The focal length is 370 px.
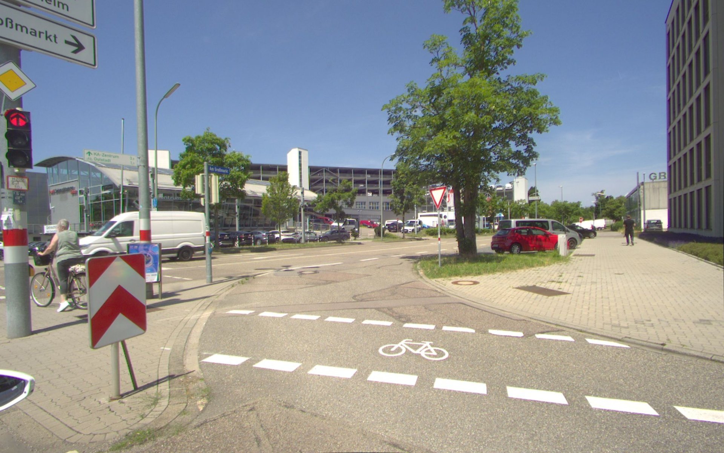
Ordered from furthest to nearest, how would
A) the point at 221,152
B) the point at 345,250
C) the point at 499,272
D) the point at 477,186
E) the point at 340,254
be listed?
the point at 345,250 > the point at 221,152 > the point at 340,254 > the point at 477,186 > the point at 499,272

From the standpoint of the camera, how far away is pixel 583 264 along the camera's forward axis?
1400cm

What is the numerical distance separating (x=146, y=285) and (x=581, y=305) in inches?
300

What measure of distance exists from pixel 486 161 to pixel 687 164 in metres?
33.2

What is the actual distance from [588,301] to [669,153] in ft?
149

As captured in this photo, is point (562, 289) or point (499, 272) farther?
point (499, 272)

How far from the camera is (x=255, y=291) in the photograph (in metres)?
9.49

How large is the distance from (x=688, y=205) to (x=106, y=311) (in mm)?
43880

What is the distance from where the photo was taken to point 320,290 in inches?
377

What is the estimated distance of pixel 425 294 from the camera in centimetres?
924

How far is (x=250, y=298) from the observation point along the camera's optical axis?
8.60 metres

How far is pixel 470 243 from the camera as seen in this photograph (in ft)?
49.7

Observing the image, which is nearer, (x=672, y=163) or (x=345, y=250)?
(x=345, y=250)

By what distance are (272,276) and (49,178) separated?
6965cm

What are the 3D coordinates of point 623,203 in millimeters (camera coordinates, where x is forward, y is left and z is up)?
(76479, -53944, 5925)

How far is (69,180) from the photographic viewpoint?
49155 millimetres

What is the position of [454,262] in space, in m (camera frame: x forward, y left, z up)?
(14.35, -3.58, -1.07)

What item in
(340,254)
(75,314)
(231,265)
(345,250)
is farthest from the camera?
(345,250)

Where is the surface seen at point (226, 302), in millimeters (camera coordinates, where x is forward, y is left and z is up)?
(8223, 3029, -1465)

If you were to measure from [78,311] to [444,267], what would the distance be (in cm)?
1046

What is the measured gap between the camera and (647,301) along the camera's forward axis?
7.54m

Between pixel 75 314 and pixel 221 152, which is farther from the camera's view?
pixel 221 152

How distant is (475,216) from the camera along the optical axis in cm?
1568
